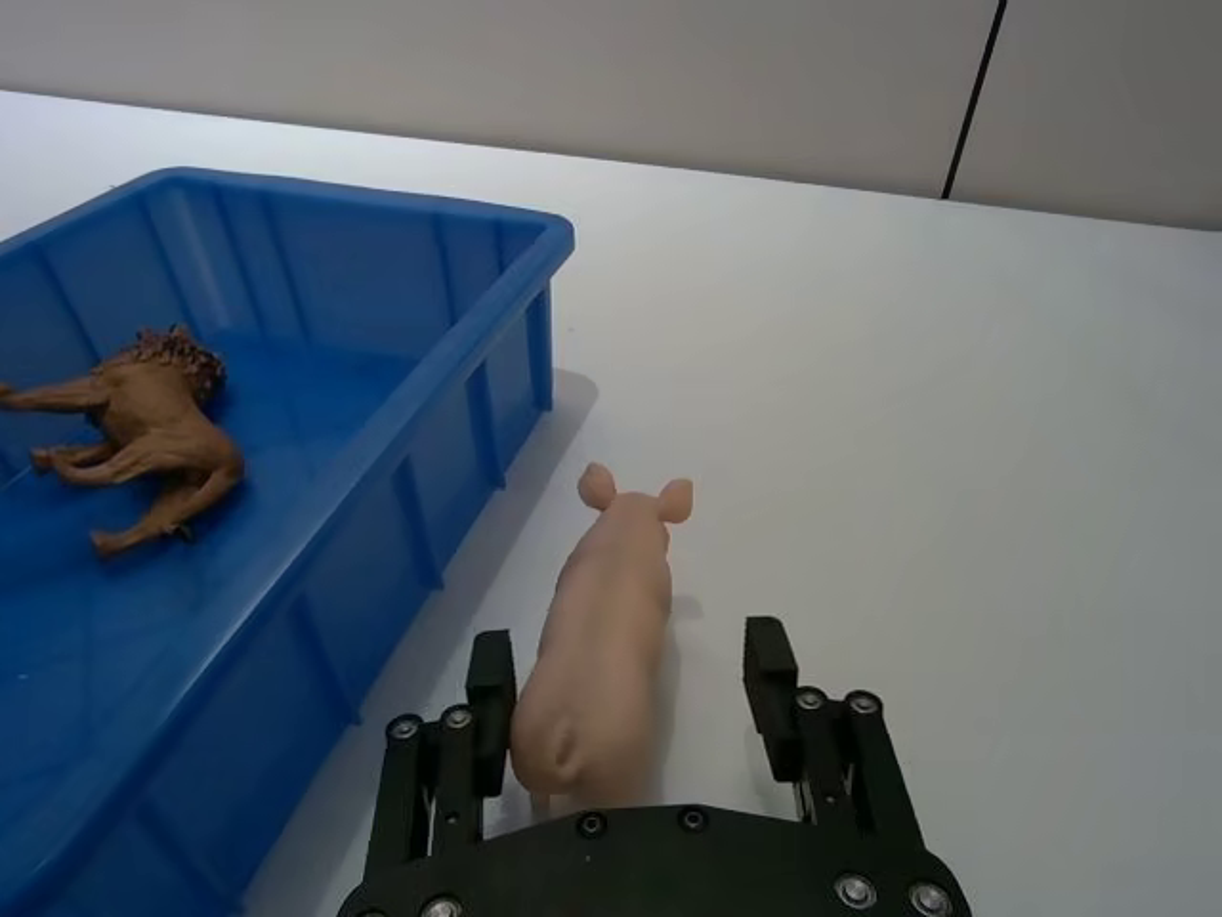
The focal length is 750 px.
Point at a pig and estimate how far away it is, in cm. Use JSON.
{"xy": [600, 640], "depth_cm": 15.8}
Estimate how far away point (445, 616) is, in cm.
22.1
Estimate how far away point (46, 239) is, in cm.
25.2
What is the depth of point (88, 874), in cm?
11.0
